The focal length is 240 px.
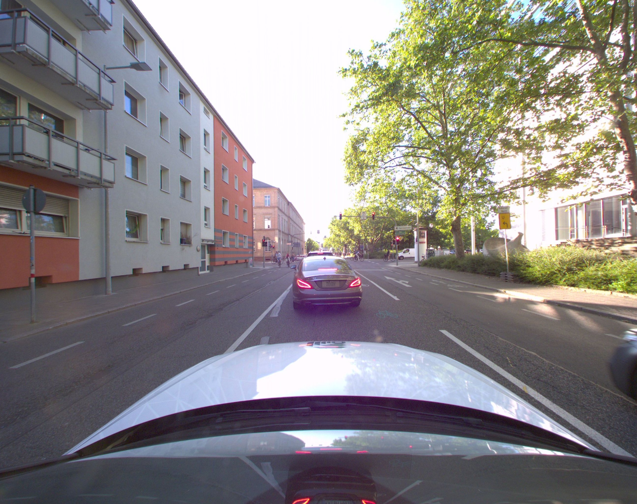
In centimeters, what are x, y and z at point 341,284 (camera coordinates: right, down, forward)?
(45, 81, 586)

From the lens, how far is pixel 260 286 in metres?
11.6

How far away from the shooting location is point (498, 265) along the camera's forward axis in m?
12.0

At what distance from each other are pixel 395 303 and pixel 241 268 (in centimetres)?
1951

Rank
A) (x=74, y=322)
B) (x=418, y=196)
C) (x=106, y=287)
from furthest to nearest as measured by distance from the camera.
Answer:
1. (x=418, y=196)
2. (x=106, y=287)
3. (x=74, y=322)

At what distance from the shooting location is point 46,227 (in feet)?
24.9

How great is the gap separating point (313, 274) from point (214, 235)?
1500cm

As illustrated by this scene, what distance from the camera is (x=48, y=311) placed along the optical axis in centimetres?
651

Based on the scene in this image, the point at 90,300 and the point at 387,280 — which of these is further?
the point at 387,280

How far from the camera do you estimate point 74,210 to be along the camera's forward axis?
8.27 metres

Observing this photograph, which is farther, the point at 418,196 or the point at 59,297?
the point at 418,196

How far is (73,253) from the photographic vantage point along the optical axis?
8.03 metres

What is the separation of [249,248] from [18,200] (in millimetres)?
19621

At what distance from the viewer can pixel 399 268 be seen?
21.8 m

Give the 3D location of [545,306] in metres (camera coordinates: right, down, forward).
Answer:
(6.18, 1.53, 6.62)

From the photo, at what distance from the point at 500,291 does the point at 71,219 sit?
15776 mm

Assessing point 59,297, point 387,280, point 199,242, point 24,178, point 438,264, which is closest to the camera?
point 24,178

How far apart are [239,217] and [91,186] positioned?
1552 cm

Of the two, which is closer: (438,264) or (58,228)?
(58,228)

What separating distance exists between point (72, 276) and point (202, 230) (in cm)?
878

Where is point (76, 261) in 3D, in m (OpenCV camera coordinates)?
(-8.40, 0.36, 8.12)

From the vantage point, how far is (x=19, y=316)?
6.11 m

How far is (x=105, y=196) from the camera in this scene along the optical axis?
921cm
